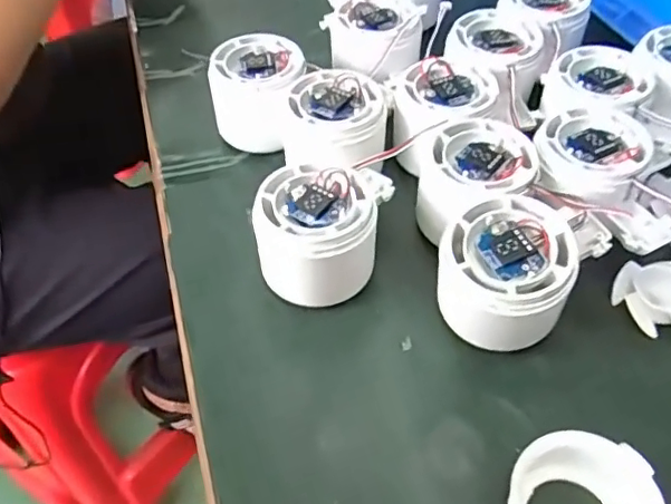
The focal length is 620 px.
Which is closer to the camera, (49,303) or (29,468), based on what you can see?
(49,303)

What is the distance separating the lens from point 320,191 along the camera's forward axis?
0.983 ft

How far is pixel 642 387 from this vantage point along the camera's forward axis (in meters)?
0.288

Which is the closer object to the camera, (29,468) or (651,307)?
(651,307)

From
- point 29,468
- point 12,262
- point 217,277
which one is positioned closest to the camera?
point 217,277

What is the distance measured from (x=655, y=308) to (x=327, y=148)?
0.183 m

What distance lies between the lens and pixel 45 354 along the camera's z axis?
2.225 ft

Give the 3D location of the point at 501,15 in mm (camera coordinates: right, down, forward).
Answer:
(108, -154, 404)

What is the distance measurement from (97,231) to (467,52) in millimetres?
359

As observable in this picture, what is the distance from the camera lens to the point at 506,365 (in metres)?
0.293

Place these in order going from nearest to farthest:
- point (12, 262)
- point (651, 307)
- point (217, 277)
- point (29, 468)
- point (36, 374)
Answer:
1. point (651, 307)
2. point (217, 277)
3. point (12, 262)
4. point (36, 374)
5. point (29, 468)

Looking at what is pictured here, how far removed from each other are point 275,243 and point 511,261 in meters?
0.106

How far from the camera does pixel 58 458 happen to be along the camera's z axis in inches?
29.19

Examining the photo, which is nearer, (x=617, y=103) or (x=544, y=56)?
(x=617, y=103)

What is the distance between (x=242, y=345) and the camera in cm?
31.1

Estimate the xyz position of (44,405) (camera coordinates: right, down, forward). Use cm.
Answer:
(-31.8, 16.8, 68.0)

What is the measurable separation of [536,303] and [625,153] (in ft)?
0.370

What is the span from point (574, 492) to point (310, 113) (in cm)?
22.6

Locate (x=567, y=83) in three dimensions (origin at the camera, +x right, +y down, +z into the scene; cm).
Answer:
(13.3, -9.7, 35.5)

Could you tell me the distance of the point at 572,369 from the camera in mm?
293

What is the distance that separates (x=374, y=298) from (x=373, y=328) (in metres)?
0.017

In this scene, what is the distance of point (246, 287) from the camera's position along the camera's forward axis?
1.078 feet

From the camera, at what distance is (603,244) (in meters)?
0.297
